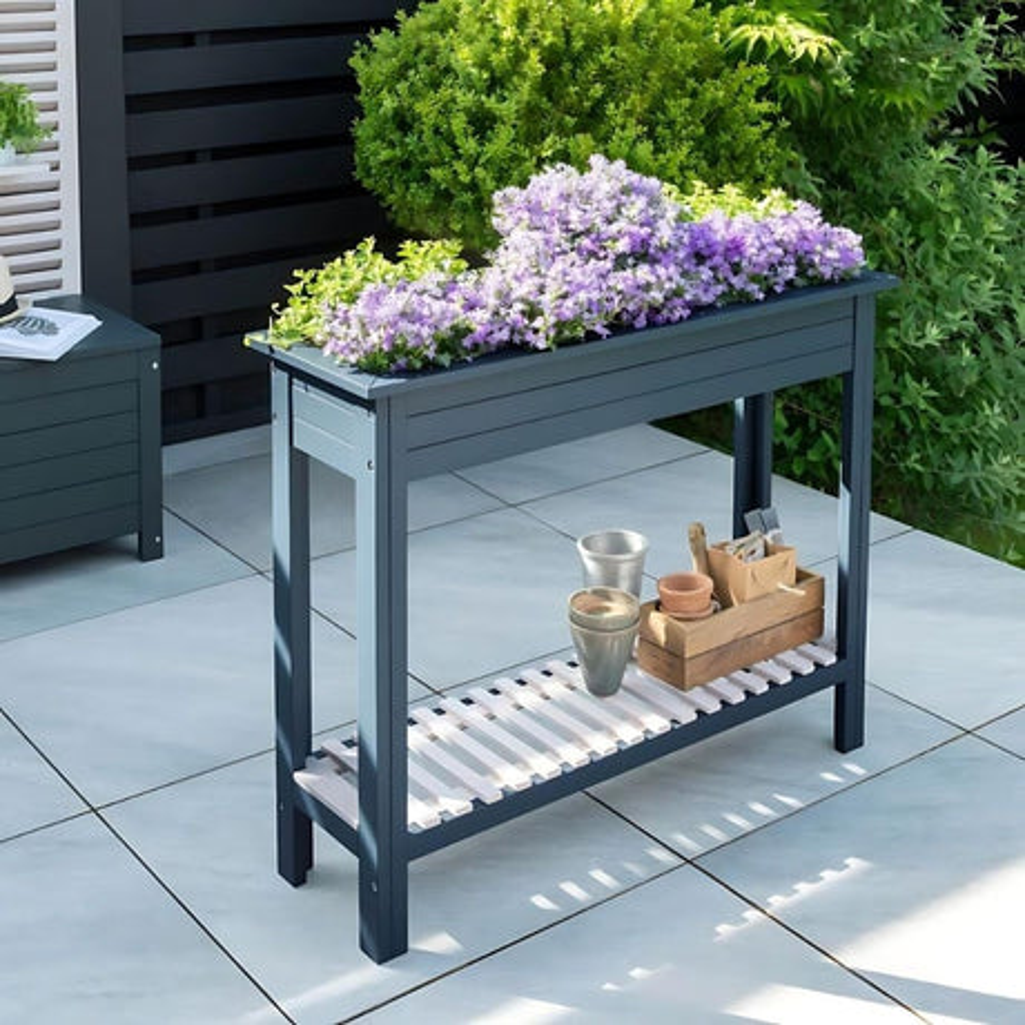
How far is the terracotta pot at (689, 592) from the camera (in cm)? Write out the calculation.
Edge pixels: (658, 595), (713, 595)
True span ≈ 9.2 cm
Apparent span = 713 - 658 = 55 px
Focal length ≈ 1960 px
Distance from the camera = focal length * true span / apparent span = 1960 * 9.2 / 55 = 327.9 cm
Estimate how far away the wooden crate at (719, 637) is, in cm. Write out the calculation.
Edge pixels: (635, 653), (824, 612)
True span ≈ 32.1 cm
Apparent span = sqrt((824 - 635)^2 + (653 - 612)^2) = 193 px
Distance from the camera = focal length * true span / apparent span = 1960 * 32.1 / 193 = 326.0 cm
